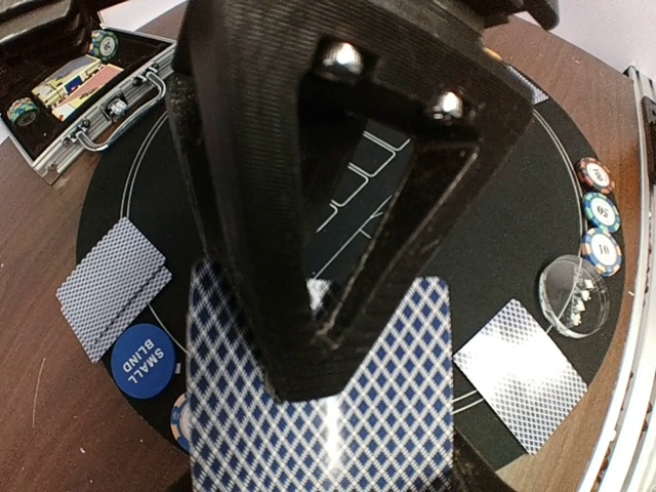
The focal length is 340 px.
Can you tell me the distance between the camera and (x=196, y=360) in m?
0.057

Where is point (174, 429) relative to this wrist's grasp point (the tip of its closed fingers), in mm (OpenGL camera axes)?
(-93, -45, -70)

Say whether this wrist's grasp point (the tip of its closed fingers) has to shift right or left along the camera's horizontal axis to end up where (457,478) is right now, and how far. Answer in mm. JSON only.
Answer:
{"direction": "right", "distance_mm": 25}

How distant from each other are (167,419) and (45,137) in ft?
0.988

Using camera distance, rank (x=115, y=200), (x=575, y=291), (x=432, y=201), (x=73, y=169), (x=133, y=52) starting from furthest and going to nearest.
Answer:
(x=133, y=52), (x=73, y=169), (x=115, y=200), (x=575, y=291), (x=432, y=201)

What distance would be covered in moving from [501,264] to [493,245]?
0.050ft

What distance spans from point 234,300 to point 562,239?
0.834ft

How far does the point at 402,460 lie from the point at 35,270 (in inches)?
12.49

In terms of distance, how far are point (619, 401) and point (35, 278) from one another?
0.468 m

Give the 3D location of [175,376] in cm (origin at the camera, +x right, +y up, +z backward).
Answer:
(-9.8, -7.4, -18.6)

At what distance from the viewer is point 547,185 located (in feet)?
0.820

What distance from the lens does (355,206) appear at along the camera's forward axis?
0.239 meters

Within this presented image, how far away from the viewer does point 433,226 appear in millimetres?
61

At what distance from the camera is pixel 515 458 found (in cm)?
16.3

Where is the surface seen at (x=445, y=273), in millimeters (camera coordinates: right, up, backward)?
(70, -11, -216)

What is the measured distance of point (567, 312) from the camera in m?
0.196

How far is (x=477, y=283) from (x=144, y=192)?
0.854ft

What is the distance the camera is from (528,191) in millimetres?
247

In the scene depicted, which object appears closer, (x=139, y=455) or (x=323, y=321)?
(x=323, y=321)

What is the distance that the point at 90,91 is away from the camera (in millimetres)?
283

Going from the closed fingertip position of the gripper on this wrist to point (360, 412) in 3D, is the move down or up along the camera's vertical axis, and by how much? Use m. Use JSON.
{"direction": "up", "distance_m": 0.021}

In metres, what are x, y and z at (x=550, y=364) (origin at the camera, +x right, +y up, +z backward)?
(0.138, -0.070, -0.186)

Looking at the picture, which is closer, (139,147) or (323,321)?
(323,321)

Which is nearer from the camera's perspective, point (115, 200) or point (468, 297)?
point (468, 297)

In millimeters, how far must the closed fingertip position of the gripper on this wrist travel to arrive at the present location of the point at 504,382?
137

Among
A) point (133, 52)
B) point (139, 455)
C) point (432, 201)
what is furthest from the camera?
point (133, 52)

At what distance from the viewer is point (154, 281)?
213 mm
